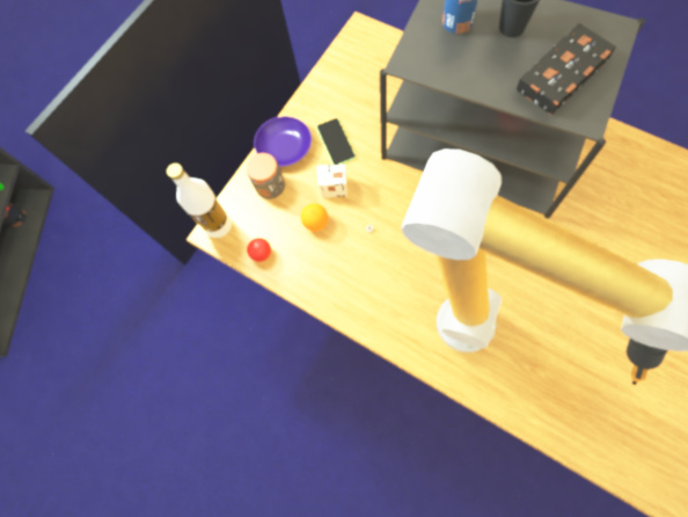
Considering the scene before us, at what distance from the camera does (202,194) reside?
117.2cm

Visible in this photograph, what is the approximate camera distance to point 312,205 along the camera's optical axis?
4.259 feet

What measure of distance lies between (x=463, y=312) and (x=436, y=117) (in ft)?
1.612

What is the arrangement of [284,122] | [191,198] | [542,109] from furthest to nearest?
[284,122] → [191,198] → [542,109]

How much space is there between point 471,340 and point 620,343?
37.6 cm

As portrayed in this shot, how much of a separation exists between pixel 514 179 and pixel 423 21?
0.480m

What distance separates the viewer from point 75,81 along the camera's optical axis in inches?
47.34

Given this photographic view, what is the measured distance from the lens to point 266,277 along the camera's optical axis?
51.65 inches

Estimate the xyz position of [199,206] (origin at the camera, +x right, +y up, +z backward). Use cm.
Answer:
(-33.2, 11.9, -118.4)

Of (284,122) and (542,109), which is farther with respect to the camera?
(284,122)

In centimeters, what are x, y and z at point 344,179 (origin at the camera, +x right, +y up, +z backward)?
(0.1, 20.2, -129.8)

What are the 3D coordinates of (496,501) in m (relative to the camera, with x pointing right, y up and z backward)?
(0.500, -0.795, -1.723)

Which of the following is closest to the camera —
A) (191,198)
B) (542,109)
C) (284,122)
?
(542,109)

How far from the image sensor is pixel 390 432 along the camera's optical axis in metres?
1.814

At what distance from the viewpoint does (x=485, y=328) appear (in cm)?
108.9

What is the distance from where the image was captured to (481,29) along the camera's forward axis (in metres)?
1.074

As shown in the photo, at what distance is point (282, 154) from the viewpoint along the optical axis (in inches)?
55.88

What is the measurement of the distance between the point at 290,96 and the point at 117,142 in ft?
2.978

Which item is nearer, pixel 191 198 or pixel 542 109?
pixel 542 109

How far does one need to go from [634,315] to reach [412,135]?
79.5cm

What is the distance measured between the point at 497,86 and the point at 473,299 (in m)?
0.440

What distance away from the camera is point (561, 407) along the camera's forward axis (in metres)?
1.161
